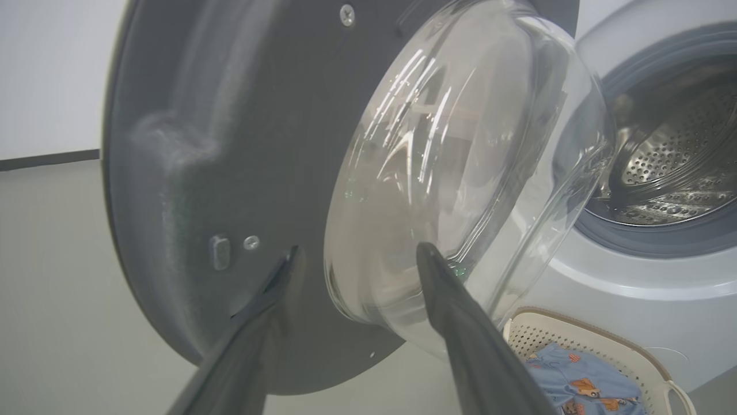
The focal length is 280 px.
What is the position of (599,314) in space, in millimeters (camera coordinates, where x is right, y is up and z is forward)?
(432, -215, 515)

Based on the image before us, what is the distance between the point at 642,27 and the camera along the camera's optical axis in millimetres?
311

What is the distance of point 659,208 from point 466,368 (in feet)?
2.867

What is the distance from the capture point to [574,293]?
0.512 meters

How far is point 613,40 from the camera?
32.9 cm

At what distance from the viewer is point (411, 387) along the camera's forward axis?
53.9cm

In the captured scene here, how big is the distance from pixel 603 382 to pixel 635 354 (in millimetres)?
90

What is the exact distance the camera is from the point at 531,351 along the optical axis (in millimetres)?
576

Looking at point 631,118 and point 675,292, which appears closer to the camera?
point 675,292

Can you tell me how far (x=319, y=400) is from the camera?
504 millimetres

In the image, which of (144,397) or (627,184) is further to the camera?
(627,184)

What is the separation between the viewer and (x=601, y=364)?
1.600 ft

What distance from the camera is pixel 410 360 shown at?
0.579 meters

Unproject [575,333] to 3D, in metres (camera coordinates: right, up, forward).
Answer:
(0.399, -0.256, 0.532)

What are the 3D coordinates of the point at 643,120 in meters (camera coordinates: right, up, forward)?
(0.613, 0.175, 0.606)

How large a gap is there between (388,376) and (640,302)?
46.7 centimetres

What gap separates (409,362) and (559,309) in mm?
313

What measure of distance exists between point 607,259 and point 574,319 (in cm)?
13.8

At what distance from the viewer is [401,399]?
0.520 meters

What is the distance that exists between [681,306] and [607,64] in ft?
1.388

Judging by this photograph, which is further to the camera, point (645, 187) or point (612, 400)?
point (645, 187)
